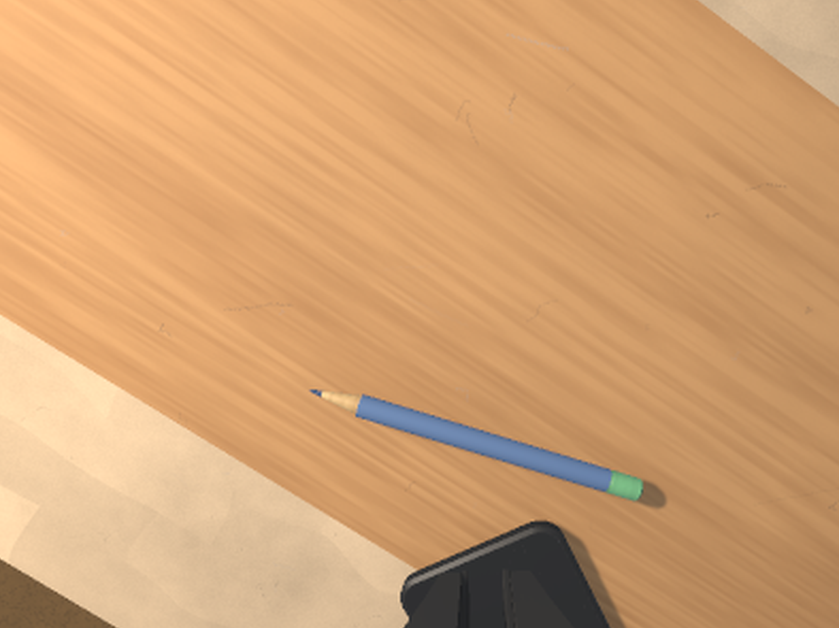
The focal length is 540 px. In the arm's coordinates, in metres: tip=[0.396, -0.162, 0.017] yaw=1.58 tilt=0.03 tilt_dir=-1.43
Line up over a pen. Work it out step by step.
Pen: pixel (486, 443)
Spot straight below the gripper: (489, 455)
Error right in the image ≈ -0.001 m
Error up in the image ≈ 0.004 m
Image right, in the arm's axes = (cos(yaw), sin(yaw)) = (cos(1.58), sin(1.58)) = (-0.009, 1.000)
Image up, in the arm's axes = (-sin(yaw), cos(yaw)) = (-1.000, -0.009)
Move = error right × image right + error up × image up = -0.001 × (-0.009, 1.000) + 0.004 × (-1.000, -0.009) = (-0.004, -0.001) m
Goal = tip + move = (0.396, -0.162) + (-0.004, -0.001) = (0.392, -0.163) m
Distance to move = √((-0.004)² + (-0.001)²) = 0.004 m
Lined up to begin with (within 0.02 m)? 0.004 < 0.02, so yes
